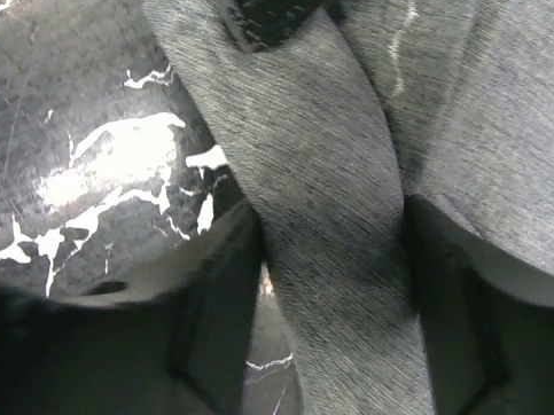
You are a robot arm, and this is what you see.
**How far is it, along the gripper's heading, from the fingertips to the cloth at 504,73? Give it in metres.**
about 0.039 m

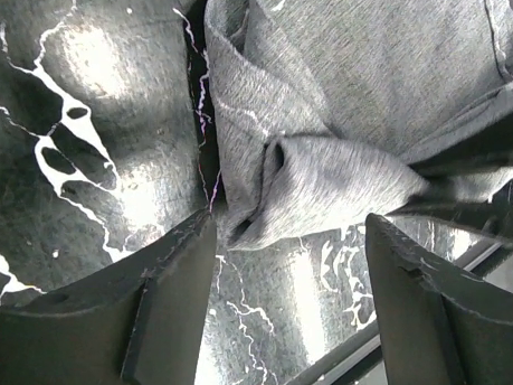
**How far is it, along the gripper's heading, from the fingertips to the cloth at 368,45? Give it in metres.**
about 0.128 m

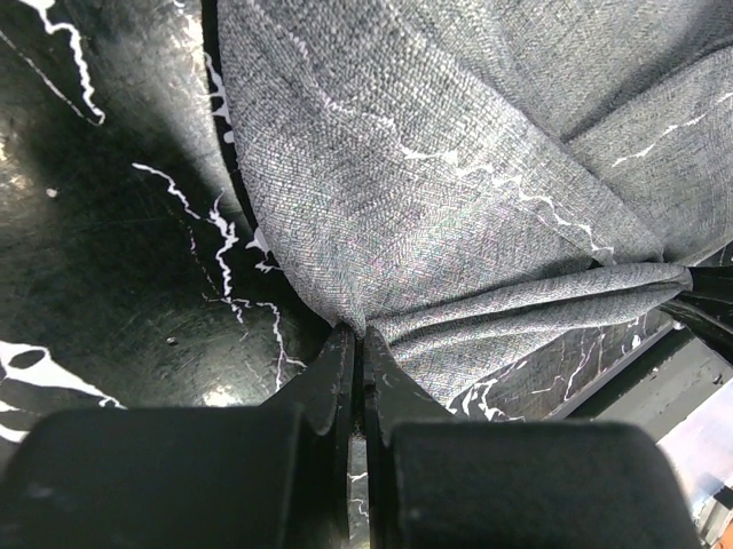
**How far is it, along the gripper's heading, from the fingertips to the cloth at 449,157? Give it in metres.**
about 0.034 m

